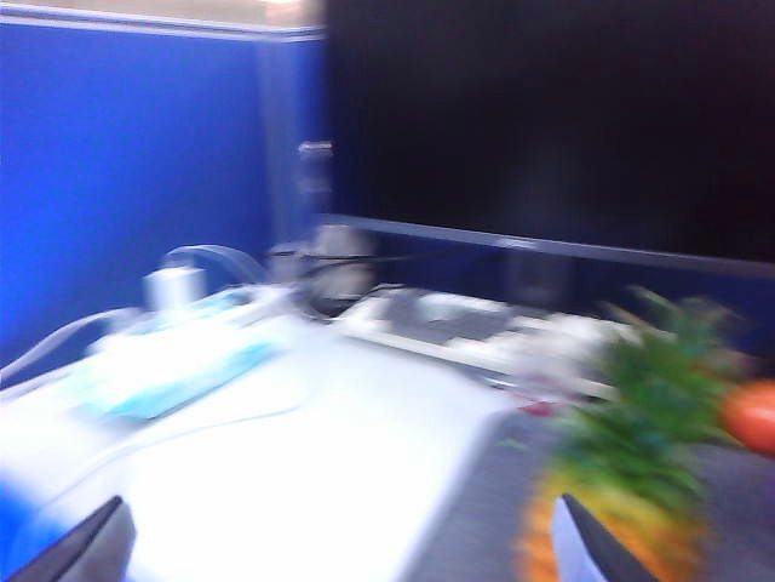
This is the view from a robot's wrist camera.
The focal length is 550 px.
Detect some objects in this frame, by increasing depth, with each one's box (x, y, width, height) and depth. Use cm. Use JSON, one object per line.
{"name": "pineapple", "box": [515, 290, 221, 292], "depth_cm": 31.8}
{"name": "gray desk mat", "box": [402, 413, 373, 169], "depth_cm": 43.8}
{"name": "black monitor", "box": [328, 0, 447, 276], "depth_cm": 56.9}
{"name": "blue plastic packet", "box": [68, 320, 208, 100], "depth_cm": 65.5}
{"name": "white keyboard", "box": [335, 289, 291, 109], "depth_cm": 72.0}
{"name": "white cable", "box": [0, 308, 142, 74], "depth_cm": 76.3}
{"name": "white charger", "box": [144, 266, 62, 47], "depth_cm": 84.7}
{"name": "white cable", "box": [165, 245, 106, 39], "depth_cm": 104.3}

